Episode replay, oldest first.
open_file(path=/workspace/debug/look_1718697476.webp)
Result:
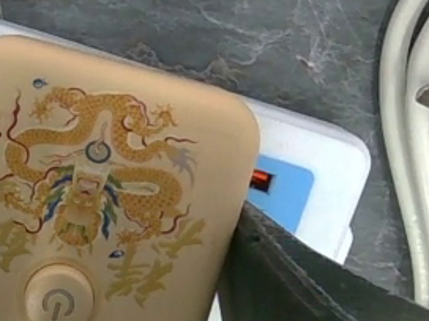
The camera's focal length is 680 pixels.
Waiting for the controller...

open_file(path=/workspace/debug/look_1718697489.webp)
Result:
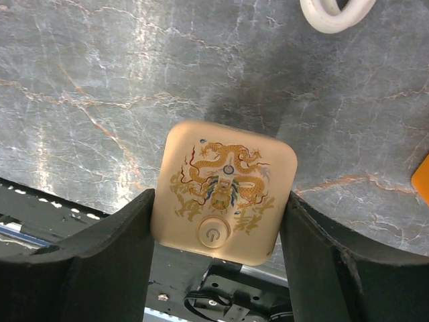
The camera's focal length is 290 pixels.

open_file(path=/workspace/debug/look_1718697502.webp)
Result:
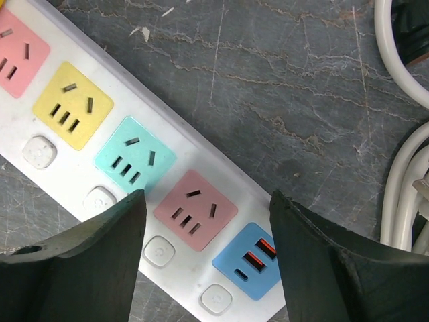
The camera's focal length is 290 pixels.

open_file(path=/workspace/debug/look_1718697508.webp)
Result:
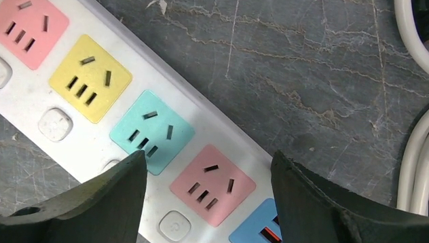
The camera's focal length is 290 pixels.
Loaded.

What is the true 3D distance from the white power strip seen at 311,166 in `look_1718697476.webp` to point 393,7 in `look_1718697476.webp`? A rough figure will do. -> Around 0.06 m.
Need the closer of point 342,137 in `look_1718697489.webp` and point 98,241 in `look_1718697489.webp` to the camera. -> Point 98,241 in `look_1718697489.webp`.
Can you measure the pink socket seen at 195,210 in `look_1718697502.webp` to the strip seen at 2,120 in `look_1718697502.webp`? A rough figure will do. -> Around 0.11 m.
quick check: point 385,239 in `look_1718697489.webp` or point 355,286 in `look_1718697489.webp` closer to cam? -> Point 355,286 in `look_1718697489.webp`.
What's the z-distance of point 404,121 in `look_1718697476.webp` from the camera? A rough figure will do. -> Around 0.21 m.
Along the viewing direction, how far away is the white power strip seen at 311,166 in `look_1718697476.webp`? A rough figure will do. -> Around 0.19 m.
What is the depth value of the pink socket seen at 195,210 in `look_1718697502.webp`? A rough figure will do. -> Around 0.15 m.
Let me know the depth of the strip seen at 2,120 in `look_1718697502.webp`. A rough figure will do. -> Around 0.15 m.
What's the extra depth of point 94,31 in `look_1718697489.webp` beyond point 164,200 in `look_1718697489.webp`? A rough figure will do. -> Around 0.05 m.
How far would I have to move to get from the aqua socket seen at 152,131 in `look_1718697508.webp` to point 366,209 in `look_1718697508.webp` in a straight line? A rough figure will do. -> Around 0.10 m.
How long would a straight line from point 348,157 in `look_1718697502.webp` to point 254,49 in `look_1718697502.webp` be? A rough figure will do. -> Around 0.08 m.
